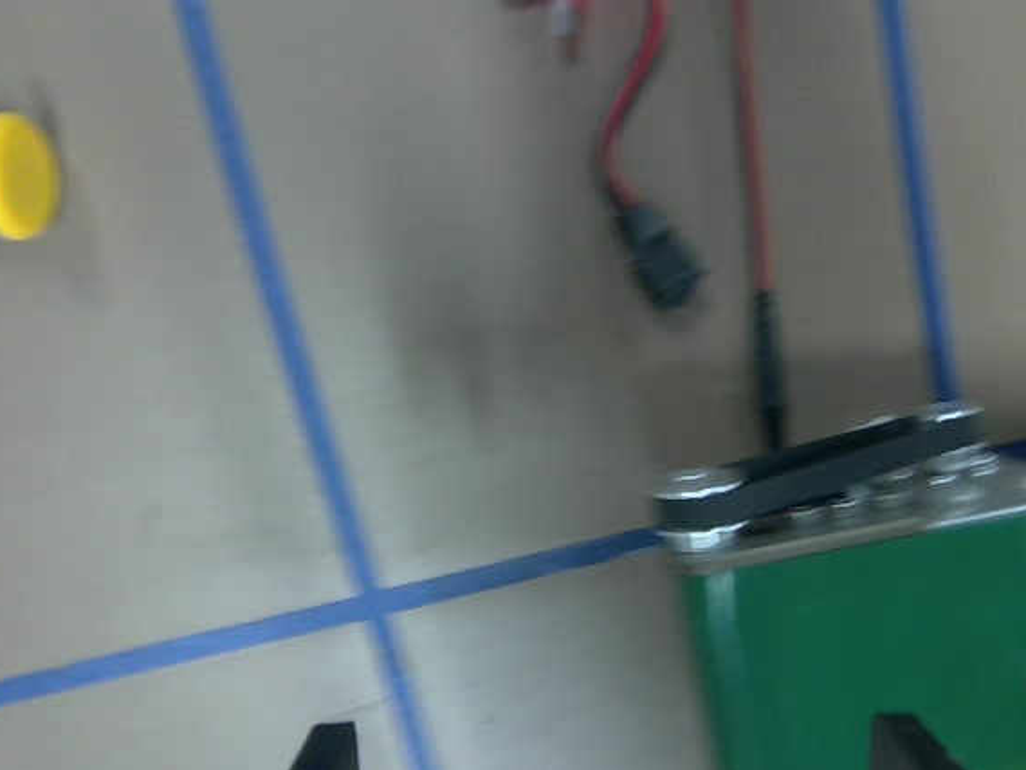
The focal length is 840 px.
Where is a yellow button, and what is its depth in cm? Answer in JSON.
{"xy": [9, 170], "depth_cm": 25.7}
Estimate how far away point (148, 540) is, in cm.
29.8
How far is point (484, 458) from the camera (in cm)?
30.6
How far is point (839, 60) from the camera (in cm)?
29.5
